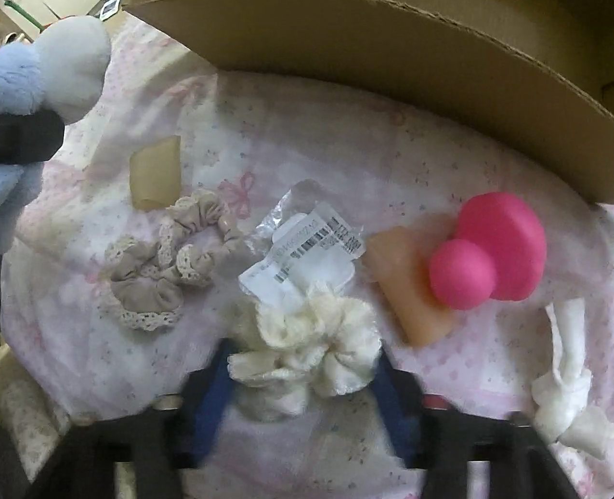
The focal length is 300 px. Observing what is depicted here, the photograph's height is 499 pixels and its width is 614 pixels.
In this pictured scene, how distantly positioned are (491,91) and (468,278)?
2.93 inches

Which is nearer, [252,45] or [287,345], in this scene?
[287,345]

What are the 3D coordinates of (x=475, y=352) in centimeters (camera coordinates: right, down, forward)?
(7.5, 4.4, 11.1)

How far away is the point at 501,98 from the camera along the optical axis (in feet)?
0.29

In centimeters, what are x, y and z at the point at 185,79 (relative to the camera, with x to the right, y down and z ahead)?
(-8.3, -12.0, 16.9)

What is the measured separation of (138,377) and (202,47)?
184 millimetres

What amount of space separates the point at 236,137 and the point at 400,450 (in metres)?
0.16

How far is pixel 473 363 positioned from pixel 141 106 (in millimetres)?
248

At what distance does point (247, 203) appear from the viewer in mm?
145

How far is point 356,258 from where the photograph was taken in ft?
0.40

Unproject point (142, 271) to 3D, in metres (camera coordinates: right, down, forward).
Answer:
(-0.077, 0.009, 0.123)

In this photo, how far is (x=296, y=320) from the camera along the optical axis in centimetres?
10.1

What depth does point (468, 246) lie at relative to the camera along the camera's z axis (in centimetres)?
9.8

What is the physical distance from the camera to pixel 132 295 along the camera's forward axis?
0.375 ft

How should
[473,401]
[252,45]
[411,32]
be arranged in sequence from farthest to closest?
[252,45], [473,401], [411,32]

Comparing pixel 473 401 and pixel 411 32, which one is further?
pixel 473 401

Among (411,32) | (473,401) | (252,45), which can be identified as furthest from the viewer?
(252,45)

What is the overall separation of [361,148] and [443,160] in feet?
0.14

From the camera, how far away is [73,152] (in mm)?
172

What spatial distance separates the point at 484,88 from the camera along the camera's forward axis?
89mm

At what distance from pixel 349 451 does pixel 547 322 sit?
110mm

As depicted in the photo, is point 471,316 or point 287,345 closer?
point 287,345

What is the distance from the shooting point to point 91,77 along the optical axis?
6.7 centimetres
